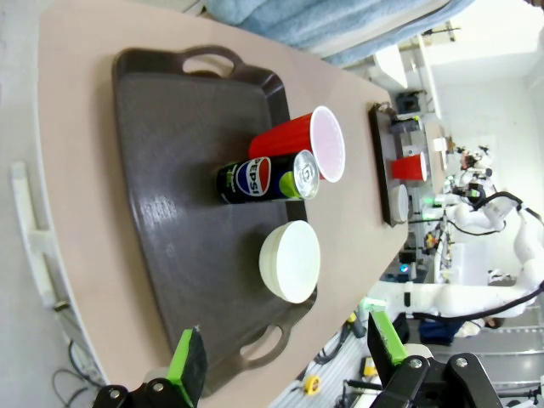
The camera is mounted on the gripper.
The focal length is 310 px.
Prompt: Please tell me the depth of point <347, 106> as seen from the camera. A rough figure will do.
Response: 73 centimeters

Prompt: Of point <278, 198> and point <517, 147>, which has the smaller depth?
Response: Point <278, 198>

Prompt: Can you tell how far point <168, 250> is from the camera? A rough figure will do.
Response: 31 centimeters

Prompt: Depth check: which is nearer the camera, point <473, 19> or point <334, 65>?
Response: Point <334, 65>

Prompt: How far is point <363, 270> from me, looking through this camera? A rough figure will do.
Response: 76 centimeters

Prompt: What distance is there between point <347, 106> and point <473, 19>? A rough figure will do.
Response: 375 centimeters

Prompt: Give me the direct distance from point <278, 198> to point <363, 270>. A rough figure will do.
Response: 52 centimeters

